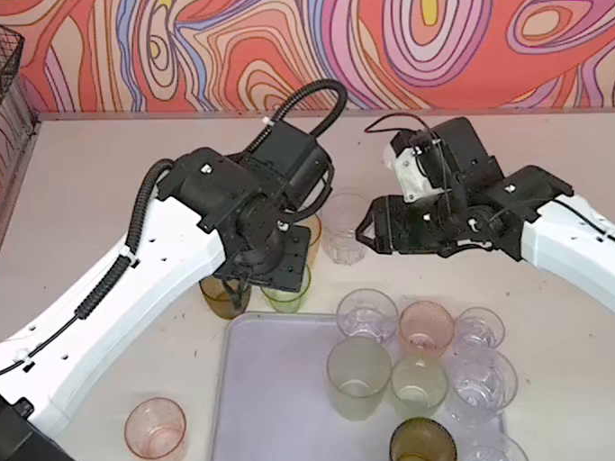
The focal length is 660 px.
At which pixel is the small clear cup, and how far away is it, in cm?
(477, 328), 89.8 cm
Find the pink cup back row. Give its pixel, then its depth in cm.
(426, 327), 92.3 cm
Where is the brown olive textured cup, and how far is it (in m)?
(422, 454), 0.833 m
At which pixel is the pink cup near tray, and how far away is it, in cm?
(155, 429), 86.2 cm
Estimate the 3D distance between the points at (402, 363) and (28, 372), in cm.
51.9
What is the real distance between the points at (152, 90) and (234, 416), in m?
0.62
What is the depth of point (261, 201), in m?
0.52
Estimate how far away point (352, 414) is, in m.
0.88
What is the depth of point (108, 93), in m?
1.24
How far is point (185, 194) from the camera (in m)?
0.51
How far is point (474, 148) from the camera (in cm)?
66.8
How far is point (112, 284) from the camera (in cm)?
46.5
